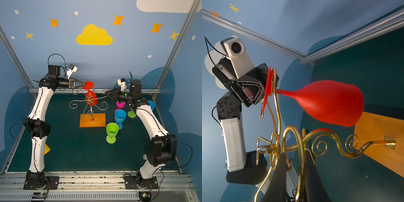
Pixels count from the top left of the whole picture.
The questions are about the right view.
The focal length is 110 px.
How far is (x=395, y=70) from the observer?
0.360 m

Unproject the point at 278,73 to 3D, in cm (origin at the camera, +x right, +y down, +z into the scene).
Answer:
(-17.9, -18.9, 79.6)

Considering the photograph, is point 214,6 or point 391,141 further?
point 214,6

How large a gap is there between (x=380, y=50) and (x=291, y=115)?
645 mm

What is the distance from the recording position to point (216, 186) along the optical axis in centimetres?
70.6

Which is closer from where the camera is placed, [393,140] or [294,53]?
[393,140]

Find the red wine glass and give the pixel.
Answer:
[327,103]

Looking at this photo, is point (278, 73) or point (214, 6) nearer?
point (214, 6)

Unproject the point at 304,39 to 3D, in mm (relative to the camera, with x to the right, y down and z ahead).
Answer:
(7, -323, 627)

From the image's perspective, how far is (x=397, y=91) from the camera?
0.345m

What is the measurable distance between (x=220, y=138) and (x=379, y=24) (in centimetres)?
93.7

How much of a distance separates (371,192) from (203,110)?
2.799 ft

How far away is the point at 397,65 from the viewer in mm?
358

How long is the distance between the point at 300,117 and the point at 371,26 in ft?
2.235

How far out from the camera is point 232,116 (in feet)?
1.105

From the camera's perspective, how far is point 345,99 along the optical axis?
0.186 m

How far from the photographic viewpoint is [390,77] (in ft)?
1.208

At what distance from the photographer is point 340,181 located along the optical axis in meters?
0.455
